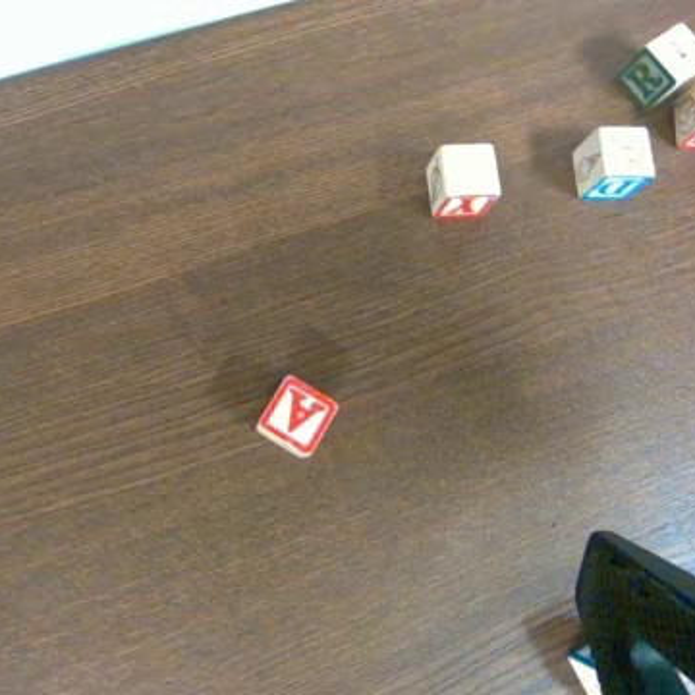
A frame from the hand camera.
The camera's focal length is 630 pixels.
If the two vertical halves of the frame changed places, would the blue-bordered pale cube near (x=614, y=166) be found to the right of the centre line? no
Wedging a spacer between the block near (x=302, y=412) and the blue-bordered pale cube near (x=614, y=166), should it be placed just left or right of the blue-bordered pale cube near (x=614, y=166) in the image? left
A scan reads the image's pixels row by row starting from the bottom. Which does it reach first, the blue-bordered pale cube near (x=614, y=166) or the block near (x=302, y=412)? the block
